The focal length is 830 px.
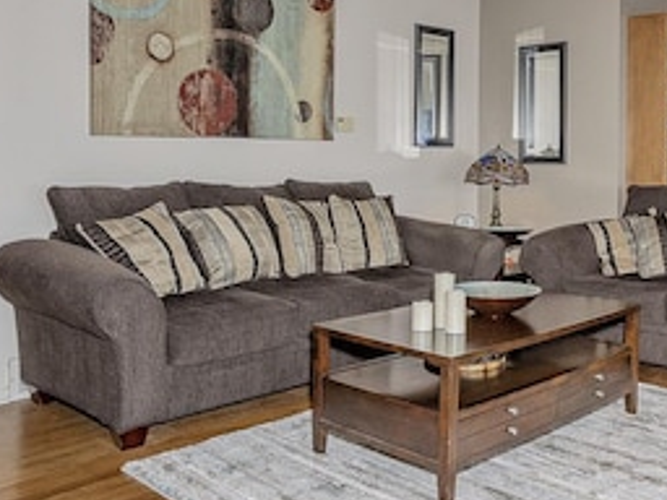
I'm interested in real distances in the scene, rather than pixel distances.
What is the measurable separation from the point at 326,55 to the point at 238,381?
91.0 inches

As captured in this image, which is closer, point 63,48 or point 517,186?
point 63,48

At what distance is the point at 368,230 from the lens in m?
4.60

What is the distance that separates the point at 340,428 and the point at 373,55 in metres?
3.08

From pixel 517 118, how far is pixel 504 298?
300cm

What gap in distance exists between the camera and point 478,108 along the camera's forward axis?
20.0 ft

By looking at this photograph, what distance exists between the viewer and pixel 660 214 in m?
4.30

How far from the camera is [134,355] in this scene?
3.27m

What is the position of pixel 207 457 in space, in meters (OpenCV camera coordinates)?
(-0.43, 0.73, 3.22)

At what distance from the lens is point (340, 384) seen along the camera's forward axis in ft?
10.0

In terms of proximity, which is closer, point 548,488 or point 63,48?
point 548,488

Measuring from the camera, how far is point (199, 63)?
454 cm

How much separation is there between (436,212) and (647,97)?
170 cm

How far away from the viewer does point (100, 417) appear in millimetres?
3438

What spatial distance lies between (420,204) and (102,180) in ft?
7.56

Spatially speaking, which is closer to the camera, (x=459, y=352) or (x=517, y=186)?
(x=459, y=352)

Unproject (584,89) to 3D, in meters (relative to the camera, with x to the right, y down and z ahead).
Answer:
(1.75, -1.11, 5.46)

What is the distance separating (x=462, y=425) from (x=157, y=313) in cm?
128

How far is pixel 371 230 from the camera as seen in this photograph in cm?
461

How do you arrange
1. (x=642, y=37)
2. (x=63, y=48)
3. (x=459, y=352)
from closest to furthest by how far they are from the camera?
1. (x=459, y=352)
2. (x=63, y=48)
3. (x=642, y=37)

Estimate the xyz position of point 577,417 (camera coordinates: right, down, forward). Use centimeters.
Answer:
(91, 62, 305)

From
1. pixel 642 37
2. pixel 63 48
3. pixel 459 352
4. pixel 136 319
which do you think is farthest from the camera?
pixel 642 37

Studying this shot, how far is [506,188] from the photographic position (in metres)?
6.08
